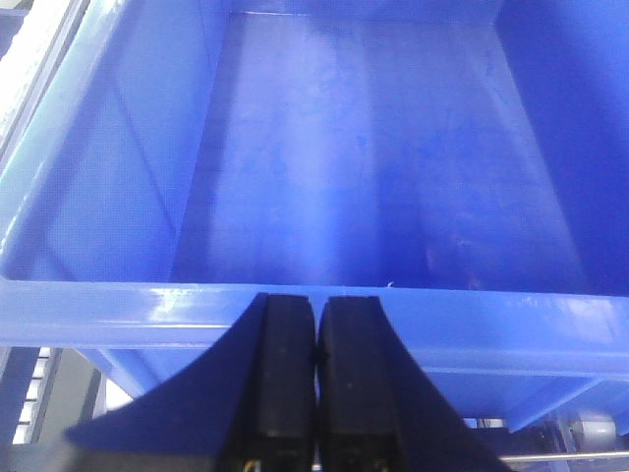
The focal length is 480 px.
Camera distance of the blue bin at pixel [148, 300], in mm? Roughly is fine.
From the lens, the blue bin at pixel [148, 300] is about 162 mm away.
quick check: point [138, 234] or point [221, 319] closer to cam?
Checking point [138, 234] against point [221, 319], the one with less depth is point [221, 319].
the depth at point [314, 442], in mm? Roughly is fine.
Point [314, 442] is at a depth of 79 mm.
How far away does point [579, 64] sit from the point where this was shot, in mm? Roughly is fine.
The distance from the camera to point [579, 64] is 384 mm.
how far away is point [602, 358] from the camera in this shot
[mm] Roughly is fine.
The depth of point [602, 358] is 157 mm.
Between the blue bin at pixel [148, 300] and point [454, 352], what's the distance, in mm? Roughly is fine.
The Euclidean distance from the blue bin at pixel [148, 300] to point [454, 352] measures 101 mm.
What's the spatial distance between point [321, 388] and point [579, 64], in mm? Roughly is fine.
The distance separating point [321, 388] and point [579, 64] is roughly 396 mm.
